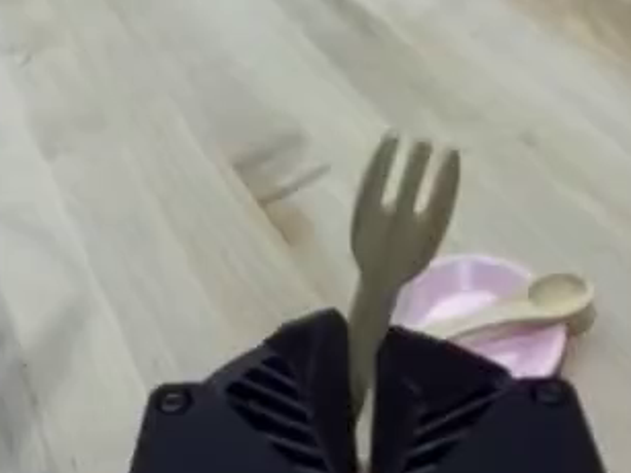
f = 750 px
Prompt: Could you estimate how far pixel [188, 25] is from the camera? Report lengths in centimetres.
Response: about 52.6 cm

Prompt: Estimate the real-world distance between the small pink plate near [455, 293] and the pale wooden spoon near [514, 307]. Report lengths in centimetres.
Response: about 3.1 cm

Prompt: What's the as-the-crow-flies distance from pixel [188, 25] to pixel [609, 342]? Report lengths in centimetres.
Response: about 35.2 cm

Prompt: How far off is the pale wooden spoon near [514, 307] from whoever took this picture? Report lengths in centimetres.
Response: about 32.5 cm

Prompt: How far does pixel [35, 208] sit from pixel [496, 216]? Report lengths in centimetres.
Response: about 25.2 cm

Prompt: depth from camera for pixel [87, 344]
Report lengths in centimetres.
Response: about 36.3 cm

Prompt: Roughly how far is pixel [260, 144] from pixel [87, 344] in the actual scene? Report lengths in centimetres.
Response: about 14.9 cm

